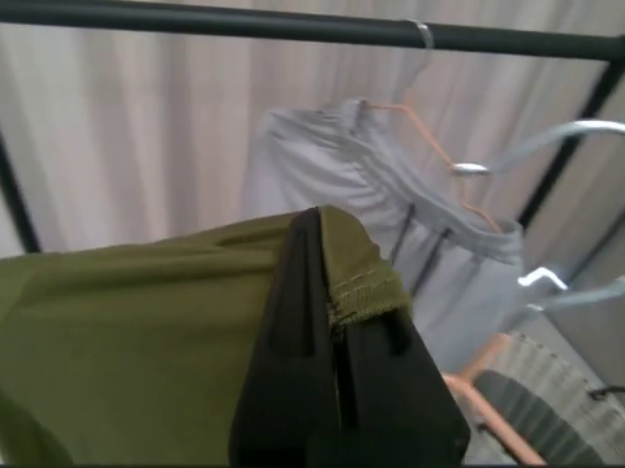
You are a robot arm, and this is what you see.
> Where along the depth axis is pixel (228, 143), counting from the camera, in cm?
116.3
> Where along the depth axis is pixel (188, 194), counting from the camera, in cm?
124.1
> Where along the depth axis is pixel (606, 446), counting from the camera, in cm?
77.9
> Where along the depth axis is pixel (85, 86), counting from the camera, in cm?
96.8
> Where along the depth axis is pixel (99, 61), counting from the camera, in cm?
93.9
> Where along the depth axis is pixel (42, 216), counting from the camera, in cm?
116.0
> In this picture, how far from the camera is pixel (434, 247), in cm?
51.3
